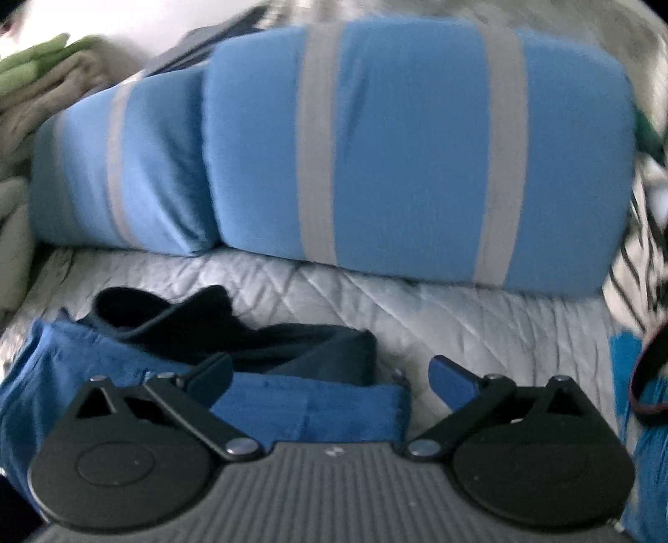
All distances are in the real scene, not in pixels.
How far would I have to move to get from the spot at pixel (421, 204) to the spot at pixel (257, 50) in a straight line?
11.1 in
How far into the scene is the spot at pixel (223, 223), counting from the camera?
17.2 in
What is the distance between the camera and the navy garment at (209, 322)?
12.1 in
